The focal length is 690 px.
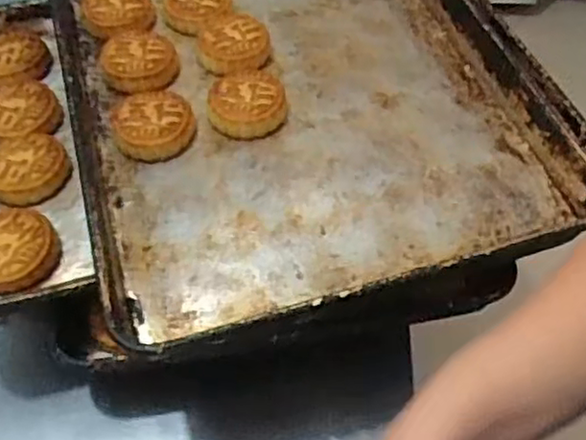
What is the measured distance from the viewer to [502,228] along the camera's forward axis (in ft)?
1.873

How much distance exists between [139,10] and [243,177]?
249 millimetres

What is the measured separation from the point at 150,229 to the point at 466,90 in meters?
0.338

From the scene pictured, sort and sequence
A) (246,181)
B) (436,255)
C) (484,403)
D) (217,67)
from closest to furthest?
(484,403) < (436,255) < (246,181) < (217,67)

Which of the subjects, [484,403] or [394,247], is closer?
[484,403]

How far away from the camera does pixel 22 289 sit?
602mm

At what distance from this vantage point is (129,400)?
24.66 inches

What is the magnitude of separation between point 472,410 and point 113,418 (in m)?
0.382

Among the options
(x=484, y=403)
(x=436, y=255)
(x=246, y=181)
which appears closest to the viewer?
(x=484, y=403)

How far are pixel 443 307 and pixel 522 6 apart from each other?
190.3 centimetres

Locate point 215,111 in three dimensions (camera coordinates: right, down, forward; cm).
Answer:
(-7.3, -10.2, 64.5)

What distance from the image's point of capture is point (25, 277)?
59.6 cm

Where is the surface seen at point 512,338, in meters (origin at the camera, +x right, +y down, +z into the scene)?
(0.116, 0.063, 0.363)

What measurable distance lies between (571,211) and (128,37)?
1.524ft

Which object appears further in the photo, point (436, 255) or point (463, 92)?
point (463, 92)

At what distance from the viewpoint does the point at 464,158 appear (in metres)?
0.614

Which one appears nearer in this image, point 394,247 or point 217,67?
point 394,247

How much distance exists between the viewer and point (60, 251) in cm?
61.4

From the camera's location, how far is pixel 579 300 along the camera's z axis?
36.8cm

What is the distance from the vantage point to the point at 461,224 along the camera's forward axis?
573mm

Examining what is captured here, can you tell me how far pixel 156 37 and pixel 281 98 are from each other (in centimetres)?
15.7

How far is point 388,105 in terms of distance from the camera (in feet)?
2.181

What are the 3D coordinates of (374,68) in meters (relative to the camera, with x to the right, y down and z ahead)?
(0.085, -0.158, 0.708)
